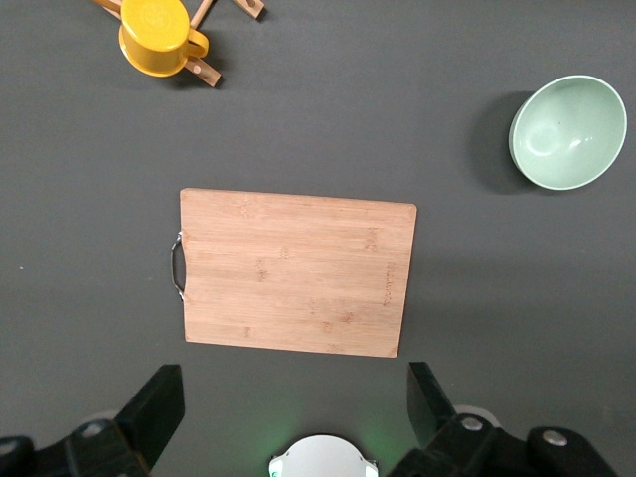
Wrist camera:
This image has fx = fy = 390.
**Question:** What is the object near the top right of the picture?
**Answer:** It is a pale green bowl.

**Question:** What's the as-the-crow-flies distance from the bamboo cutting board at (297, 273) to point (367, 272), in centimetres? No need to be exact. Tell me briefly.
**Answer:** About 10cm apart.

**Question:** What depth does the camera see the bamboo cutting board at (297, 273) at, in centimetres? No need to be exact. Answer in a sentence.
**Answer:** The bamboo cutting board at (297, 273) sits about 56cm away.

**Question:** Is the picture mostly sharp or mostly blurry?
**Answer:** Mostly sharp

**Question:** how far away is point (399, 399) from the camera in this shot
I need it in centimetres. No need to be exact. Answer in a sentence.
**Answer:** Its depth is about 62cm.

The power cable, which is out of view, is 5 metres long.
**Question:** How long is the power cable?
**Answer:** The power cable is 5 metres long.

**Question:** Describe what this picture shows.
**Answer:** A wooden cutting board with a metal handle lies on a grey surface, with a yellow mug on a wooden rack, a light green bowl, and black gripper parts around a white device at the bottom edge.

